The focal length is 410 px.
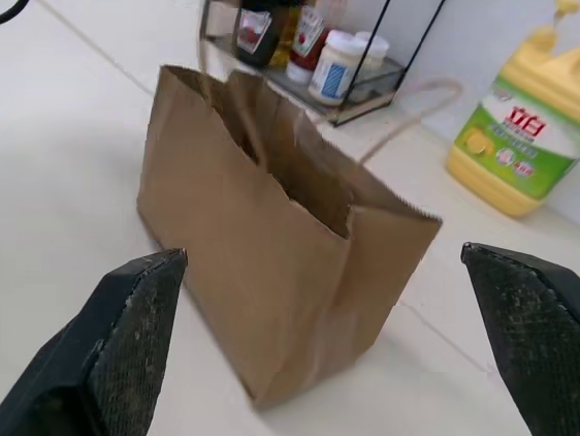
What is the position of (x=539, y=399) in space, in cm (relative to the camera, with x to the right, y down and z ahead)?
(4.5, 3.3, 7.3)

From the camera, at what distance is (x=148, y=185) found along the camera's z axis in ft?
1.060

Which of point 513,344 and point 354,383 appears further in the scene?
point 354,383

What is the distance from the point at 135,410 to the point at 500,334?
0.073 meters

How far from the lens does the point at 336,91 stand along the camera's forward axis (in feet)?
2.023

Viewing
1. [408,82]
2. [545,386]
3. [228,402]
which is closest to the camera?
[545,386]

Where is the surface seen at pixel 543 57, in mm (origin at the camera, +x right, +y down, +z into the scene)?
(313, -198, 506)

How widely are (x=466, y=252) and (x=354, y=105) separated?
0.592 m

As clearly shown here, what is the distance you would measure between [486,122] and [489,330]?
53.2cm

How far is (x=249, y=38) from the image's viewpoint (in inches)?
25.09

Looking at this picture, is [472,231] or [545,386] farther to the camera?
[472,231]

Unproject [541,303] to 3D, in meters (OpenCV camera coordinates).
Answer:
(0.045, 0.015, 0.073)

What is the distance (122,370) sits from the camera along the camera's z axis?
0.065m

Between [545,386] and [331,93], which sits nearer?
[545,386]

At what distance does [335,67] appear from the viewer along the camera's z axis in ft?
1.969

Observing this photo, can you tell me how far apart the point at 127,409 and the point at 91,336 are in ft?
0.050

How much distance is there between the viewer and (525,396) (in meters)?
0.076

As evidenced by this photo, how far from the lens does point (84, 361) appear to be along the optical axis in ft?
0.189

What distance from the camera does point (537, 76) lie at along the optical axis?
50.2 cm

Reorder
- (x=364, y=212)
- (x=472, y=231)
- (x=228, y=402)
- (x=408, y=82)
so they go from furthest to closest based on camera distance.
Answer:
1. (x=408, y=82)
2. (x=472, y=231)
3. (x=228, y=402)
4. (x=364, y=212)

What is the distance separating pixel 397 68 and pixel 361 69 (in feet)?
0.356

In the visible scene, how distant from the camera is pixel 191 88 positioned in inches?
10.38

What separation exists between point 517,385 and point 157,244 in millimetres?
298
